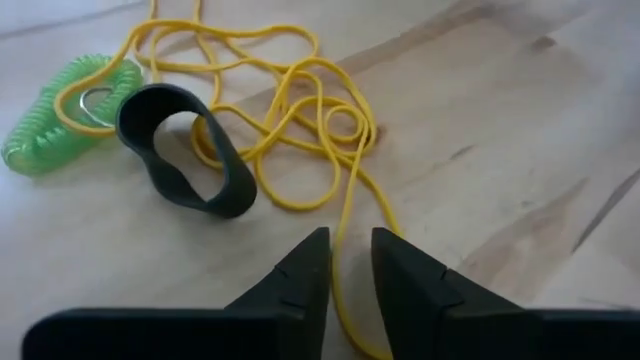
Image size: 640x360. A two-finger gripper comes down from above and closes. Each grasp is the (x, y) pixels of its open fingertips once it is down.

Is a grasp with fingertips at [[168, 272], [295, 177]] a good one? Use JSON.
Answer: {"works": false, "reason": "slips"}

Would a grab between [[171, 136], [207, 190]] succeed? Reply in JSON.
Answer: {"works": false, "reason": "too_narrow"}

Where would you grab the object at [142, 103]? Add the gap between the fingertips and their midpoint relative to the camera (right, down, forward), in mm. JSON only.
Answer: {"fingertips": [[118, 203], [246, 129]], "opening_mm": 51, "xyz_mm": [-48, -8, 117]}

